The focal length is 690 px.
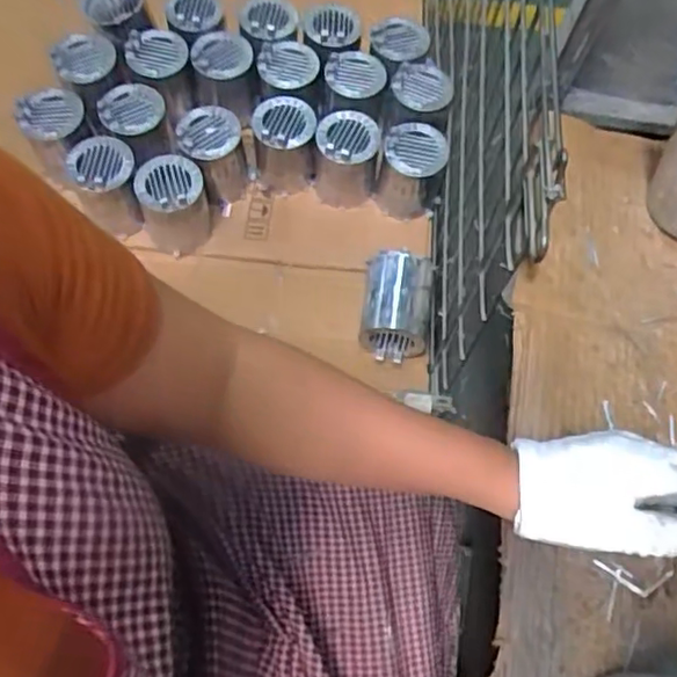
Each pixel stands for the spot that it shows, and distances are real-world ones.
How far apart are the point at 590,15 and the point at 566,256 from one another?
0.628ft

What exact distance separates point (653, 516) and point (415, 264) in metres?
0.527

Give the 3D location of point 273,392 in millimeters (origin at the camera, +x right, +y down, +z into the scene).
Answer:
(-41, 34, 436)

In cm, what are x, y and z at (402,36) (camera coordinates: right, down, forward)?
(9.4, -44.3, 101.6)

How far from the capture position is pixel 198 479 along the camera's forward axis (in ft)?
1.832

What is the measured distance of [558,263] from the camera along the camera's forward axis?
0.551 m

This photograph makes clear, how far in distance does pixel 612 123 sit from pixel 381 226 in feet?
1.392

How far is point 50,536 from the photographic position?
279 millimetres

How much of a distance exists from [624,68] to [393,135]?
14.33 inches

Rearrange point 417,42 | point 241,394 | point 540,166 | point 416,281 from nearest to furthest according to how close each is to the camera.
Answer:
point 241,394
point 540,166
point 416,281
point 417,42

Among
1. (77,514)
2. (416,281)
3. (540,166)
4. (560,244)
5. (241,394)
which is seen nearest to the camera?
(77,514)

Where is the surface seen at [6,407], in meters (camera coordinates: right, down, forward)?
(-0.128, 0.027, 0.266)

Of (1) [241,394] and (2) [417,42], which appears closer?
(1) [241,394]

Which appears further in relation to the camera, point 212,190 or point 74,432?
point 212,190

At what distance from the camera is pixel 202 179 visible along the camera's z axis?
2.993 ft

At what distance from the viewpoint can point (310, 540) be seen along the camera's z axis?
2.011 ft

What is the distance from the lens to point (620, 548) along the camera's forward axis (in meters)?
0.411

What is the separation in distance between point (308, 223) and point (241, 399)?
2.059ft

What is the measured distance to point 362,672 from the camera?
24.02 inches

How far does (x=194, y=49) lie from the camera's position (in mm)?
982

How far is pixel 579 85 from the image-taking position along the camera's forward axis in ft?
2.115

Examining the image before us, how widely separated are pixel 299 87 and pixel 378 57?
0.407 ft

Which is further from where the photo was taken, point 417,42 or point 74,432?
point 417,42
